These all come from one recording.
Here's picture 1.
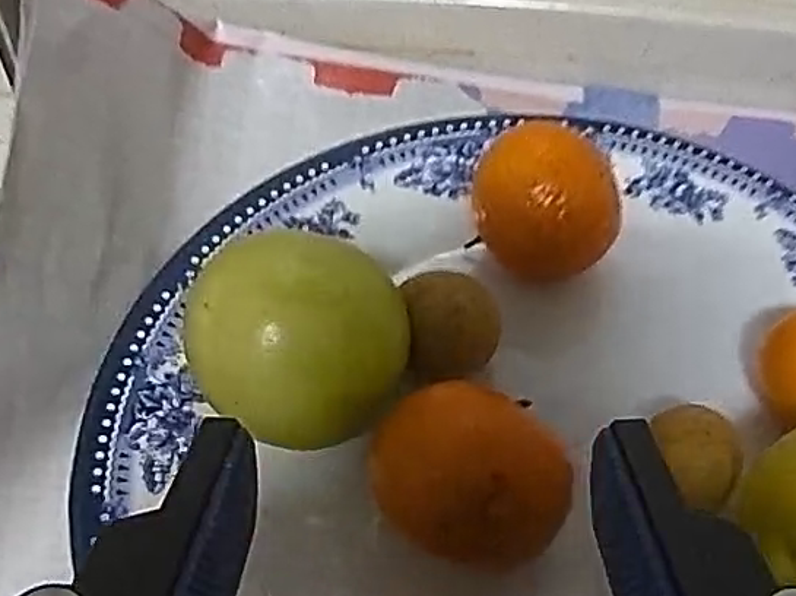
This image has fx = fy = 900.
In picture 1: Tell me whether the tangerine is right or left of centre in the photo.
right
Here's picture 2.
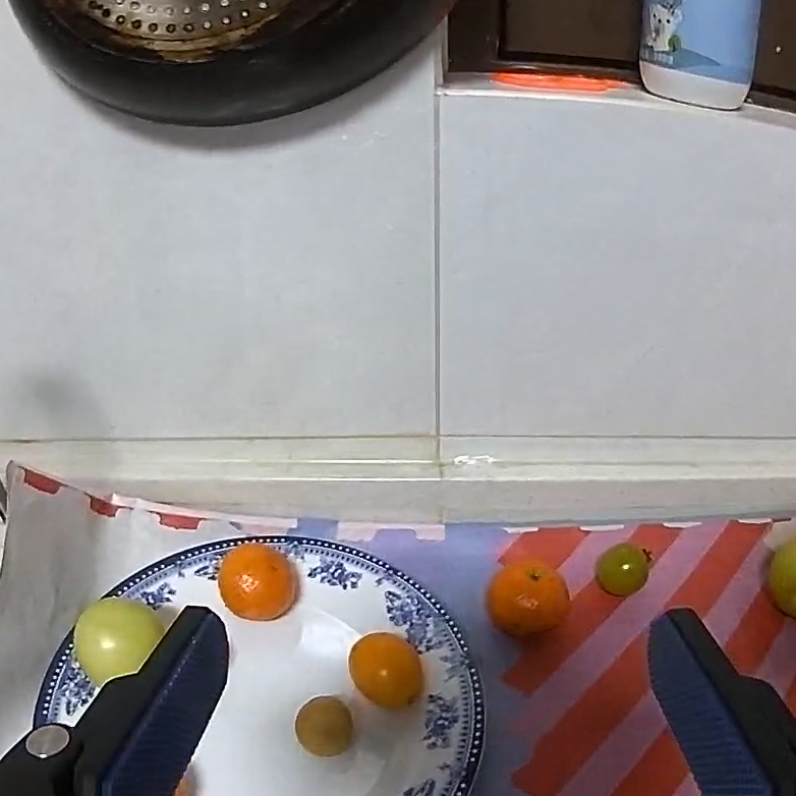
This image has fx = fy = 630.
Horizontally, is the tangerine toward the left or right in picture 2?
right
